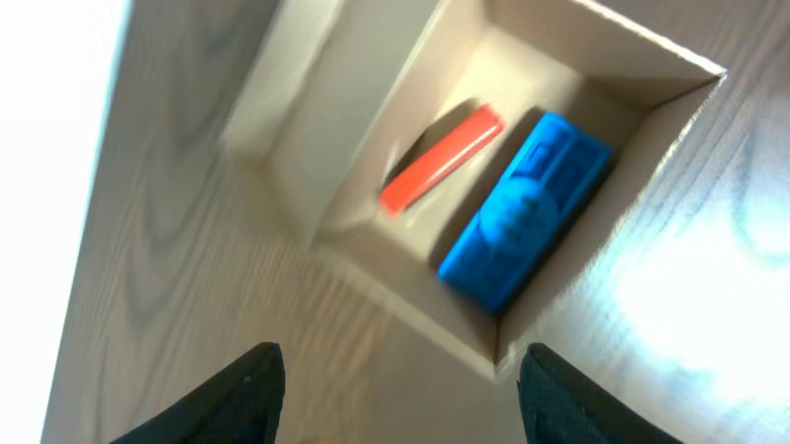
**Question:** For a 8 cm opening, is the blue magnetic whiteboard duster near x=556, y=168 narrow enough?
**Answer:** yes

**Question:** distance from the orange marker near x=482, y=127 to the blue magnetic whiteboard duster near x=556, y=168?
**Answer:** about 5.8 cm

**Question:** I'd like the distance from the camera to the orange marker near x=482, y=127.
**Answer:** about 28.1 cm

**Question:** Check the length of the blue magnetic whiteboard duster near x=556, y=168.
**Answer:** about 14.0 cm

